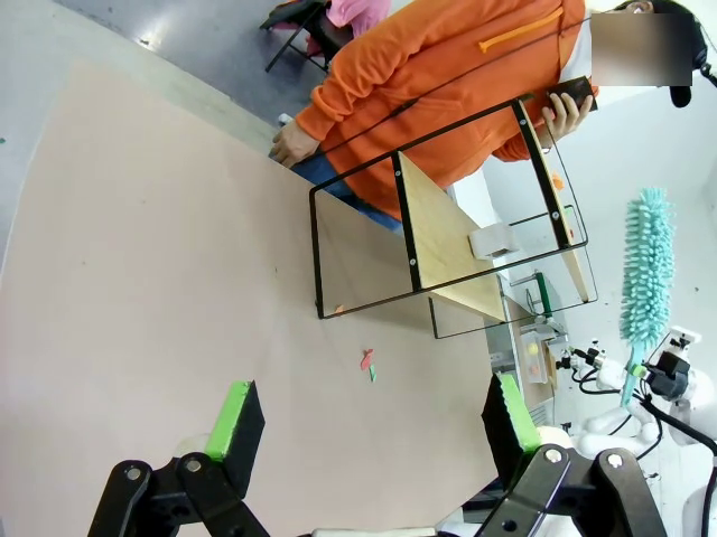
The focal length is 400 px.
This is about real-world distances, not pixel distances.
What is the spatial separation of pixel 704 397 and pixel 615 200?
3.244 meters

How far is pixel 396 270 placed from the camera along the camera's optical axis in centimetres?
82.6

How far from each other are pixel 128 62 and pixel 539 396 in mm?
2998

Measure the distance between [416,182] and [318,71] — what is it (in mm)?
2572

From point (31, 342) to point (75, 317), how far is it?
0.158 feet

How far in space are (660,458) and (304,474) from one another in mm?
3905

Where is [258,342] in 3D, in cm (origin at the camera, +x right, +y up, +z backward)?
(-12.6, -6.3, -45.7)

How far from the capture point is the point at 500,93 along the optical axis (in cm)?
62.7

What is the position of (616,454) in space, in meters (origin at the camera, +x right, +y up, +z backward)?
(0.070, -0.046, -0.092)

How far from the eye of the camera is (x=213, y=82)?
1.665 m

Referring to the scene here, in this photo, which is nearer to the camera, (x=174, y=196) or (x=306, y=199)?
(x=174, y=196)

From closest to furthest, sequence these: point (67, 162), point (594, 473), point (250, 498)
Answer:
point (594, 473), point (67, 162), point (250, 498)

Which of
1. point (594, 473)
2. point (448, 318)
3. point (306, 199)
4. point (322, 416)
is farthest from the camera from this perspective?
point (448, 318)

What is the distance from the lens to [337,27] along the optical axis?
212.9cm

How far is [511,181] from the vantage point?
299.5cm

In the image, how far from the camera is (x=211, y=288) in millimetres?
422

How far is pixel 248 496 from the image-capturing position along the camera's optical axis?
0.373 metres

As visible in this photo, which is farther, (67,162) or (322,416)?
(322,416)

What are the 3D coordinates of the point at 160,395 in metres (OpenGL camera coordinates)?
(-0.189, -0.098, -0.331)

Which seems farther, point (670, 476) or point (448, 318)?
point (670, 476)

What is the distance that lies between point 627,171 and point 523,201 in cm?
100.2

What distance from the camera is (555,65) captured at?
576 mm

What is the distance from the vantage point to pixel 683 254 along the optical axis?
3088mm
